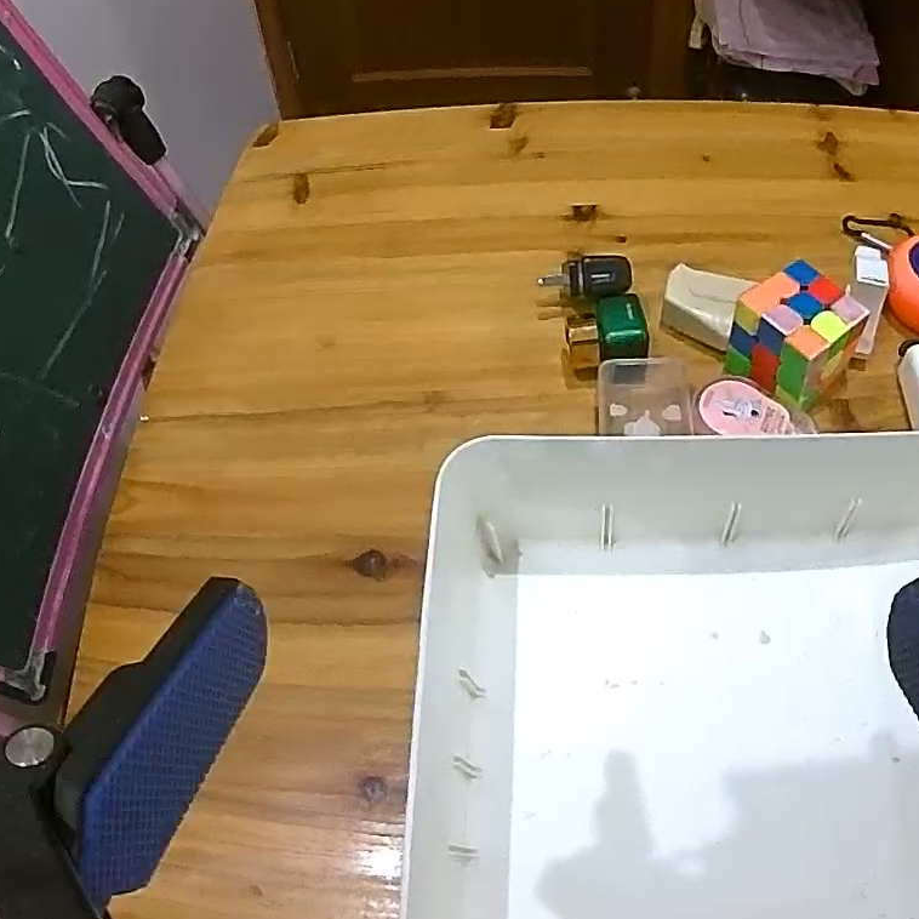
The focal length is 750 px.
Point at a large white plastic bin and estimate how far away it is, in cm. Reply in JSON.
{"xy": [691, 843], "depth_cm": 27.0}
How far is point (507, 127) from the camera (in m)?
0.592
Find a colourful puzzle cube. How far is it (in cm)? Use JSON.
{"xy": [793, 334], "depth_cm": 37.5}
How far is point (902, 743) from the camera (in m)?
0.290
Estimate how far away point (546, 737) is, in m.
0.302
